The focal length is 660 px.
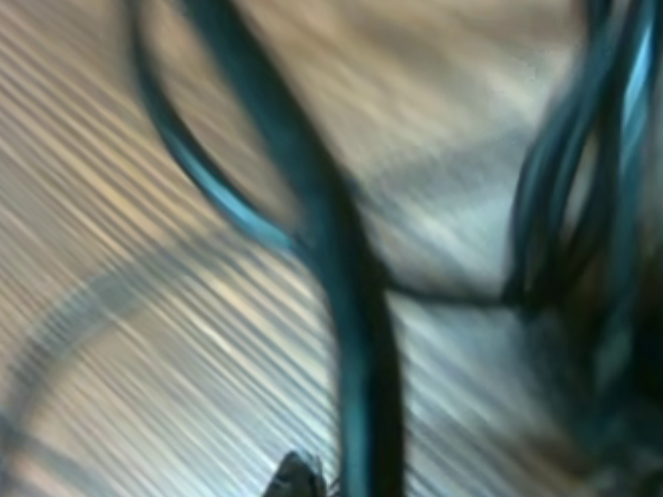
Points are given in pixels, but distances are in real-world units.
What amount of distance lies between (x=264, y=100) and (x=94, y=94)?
0.148 ft

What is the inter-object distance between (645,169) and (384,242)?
49 mm

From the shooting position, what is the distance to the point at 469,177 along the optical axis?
12.4cm

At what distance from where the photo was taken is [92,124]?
6.15 inches

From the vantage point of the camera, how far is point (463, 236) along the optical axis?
124 mm

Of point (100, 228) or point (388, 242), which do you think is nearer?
point (388, 242)

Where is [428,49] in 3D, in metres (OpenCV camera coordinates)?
(0.019, -0.039, 0.128)

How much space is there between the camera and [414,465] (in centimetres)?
12.5

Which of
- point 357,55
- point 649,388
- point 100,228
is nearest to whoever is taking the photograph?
point 649,388

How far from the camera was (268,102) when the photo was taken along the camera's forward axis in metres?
0.140

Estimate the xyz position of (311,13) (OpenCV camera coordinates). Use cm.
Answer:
(-0.4, -4.9, 13.7)

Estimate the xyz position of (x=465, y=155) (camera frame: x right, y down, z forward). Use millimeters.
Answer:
(25, -18, 125)

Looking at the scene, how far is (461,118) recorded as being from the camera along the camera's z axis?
125 mm

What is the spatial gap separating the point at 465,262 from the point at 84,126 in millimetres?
95

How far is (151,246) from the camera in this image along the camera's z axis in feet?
0.487

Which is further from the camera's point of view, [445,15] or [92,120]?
[92,120]

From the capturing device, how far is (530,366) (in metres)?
0.118

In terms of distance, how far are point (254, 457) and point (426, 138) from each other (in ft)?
0.242

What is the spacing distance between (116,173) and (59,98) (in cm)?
2.6

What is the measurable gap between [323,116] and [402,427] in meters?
0.064

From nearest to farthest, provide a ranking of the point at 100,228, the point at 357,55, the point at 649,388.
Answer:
the point at 649,388 → the point at 357,55 → the point at 100,228

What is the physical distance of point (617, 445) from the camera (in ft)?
0.369
